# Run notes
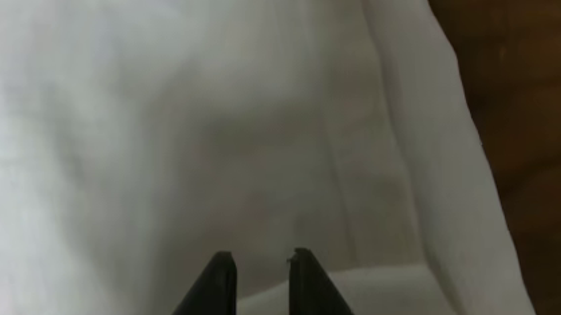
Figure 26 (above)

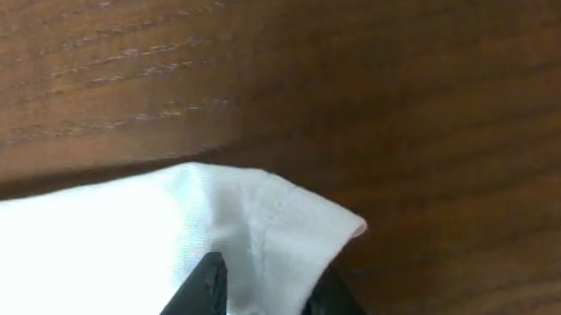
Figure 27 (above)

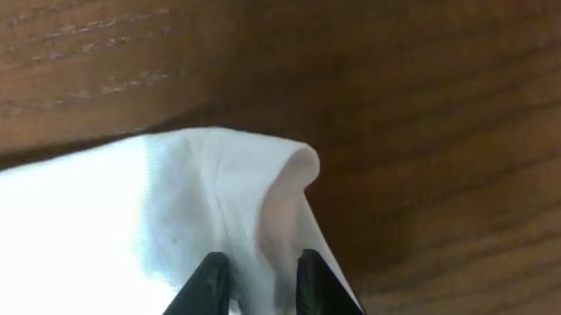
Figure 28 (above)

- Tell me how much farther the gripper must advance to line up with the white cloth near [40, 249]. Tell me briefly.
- 1.4 centimetres or so.
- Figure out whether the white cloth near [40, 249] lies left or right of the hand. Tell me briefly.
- The white cloth near [40, 249]? left.
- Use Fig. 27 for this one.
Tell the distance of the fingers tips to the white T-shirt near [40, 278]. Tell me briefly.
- About 5.9 centimetres.
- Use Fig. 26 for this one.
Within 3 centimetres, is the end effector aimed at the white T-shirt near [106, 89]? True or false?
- False.
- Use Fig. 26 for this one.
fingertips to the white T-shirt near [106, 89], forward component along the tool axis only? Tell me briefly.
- Estimated 5.6 centimetres.
